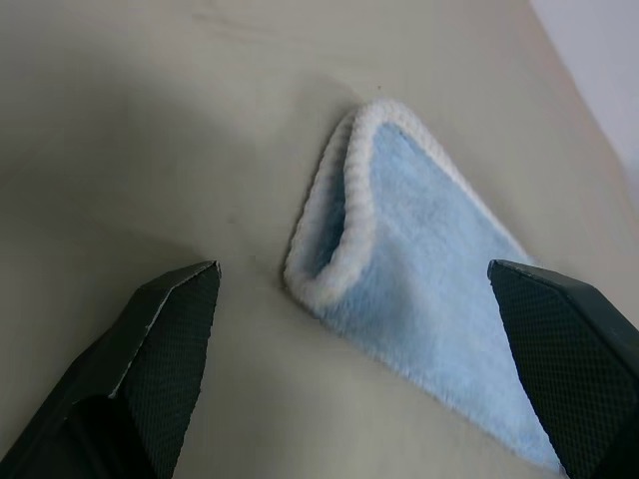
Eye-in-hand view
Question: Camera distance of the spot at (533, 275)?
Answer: Maybe 8.2 cm.

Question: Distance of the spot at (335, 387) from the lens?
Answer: 12.1 cm, roughly.

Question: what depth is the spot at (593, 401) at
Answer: Looks like 6.3 cm.

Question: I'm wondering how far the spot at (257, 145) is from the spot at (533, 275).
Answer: Roughly 8.5 cm.

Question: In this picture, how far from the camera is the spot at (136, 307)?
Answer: Depth: 6.8 cm.

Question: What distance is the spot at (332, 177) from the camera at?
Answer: I'd estimate 13.8 cm.

